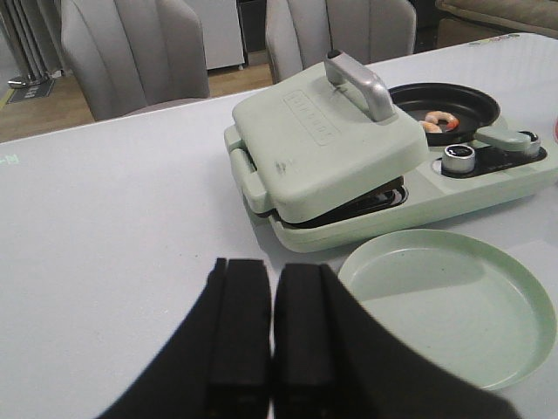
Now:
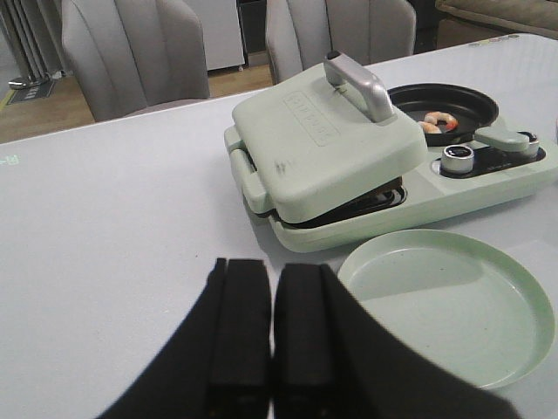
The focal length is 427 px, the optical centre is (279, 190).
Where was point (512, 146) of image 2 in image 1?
[513, 145]
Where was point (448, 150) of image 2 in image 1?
[449, 150]
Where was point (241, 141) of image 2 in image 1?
[241, 141]
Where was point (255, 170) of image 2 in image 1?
[256, 170]
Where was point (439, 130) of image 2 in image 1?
[440, 129]
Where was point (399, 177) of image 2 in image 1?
[400, 177]
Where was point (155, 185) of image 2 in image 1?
[155, 185]
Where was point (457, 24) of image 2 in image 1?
[457, 23]
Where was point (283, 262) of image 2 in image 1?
[283, 262]
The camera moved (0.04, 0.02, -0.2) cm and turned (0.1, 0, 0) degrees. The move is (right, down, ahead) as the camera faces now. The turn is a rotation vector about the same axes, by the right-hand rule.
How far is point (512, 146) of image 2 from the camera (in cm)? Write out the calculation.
Match in image 1: (513, 145)
Lens distortion: small
Without the rotation = (513, 145) rotated by (-0.1, 0, 0) degrees = (513, 146)
Disparity in x = 513 − 512 = 1 px, too small to triangulate
Depth ≈ 44.9 cm
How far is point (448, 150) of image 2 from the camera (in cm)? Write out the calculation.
Match in image 1: (449, 150)
Lens distortion: small
Without the rotation = (449, 150) rotated by (-0.1, 0, 0) degrees = (449, 151)
Disparity in x = 449 − 448 = 1 px, too small to triangulate
Depth ≈ 48.4 cm
